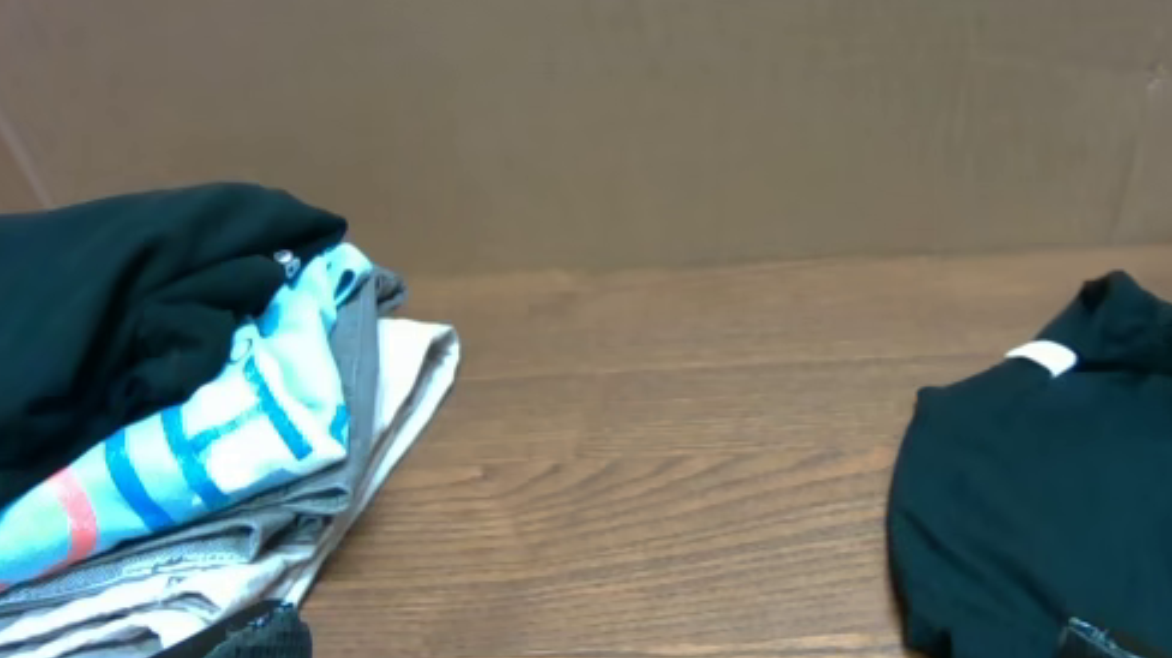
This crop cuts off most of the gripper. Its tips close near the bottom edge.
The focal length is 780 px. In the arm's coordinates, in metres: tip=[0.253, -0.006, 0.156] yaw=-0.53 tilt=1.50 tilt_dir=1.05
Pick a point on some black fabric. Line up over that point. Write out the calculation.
Black fabric: at (87, 298)
Going straight down, the gripper lands: below the picture
Offset right in the picture ≈ -0.248 m
Offset up in the picture ≈ 0.222 m
Picture right, in the arm's axes = (cos(yaw), sin(yaw)) = (cos(-0.53), sin(-0.53)) = (0.863, -0.506)
Picture up, in the arm's axes = (-sin(yaw), cos(yaw)) = (0.506, 0.863)
Move = offset right * picture right + offset up * picture up = -0.248 * (0.863, -0.506) + 0.222 * (0.506, 0.863) = (-0.102, 0.317) m
Goal = tip + move = (0.253, -0.006) + (-0.102, 0.317) = (0.151, 0.311) m
Distance to move = sqrt((-0.102)^2 + 0.317^2) = 0.333 m
Lined up to begin with (within 0.02 m)? 0.333 >= 0.02, so no
